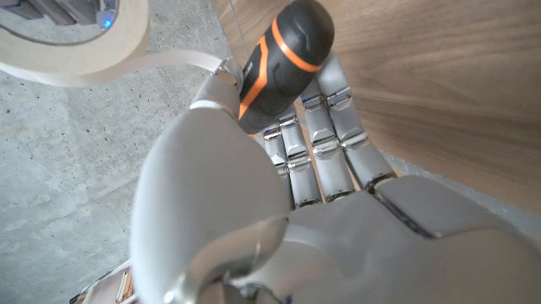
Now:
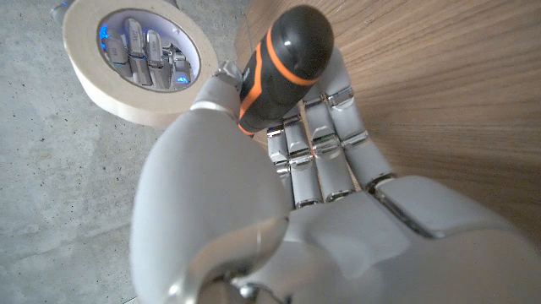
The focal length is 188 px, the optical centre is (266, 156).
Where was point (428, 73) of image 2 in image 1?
out of view
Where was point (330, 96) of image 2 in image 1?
moved
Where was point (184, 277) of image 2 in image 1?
on the gripper
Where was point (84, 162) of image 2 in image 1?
[64, 128]
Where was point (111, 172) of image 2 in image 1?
[96, 134]
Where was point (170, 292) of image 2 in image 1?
on the gripper
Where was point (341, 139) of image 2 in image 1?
moved
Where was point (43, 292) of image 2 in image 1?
[80, 246]
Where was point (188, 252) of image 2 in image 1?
on the gripper
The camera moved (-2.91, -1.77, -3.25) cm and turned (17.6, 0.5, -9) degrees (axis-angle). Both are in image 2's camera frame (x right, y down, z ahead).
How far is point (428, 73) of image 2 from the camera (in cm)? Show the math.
Same point in image 1: out of view, so can't triangulate
Depth by eye ≈ 17.0 cm
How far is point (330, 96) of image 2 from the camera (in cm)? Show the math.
Same point in image 1: it moved, so can't triangulate
Depth by eye ≈ 10.7 cm
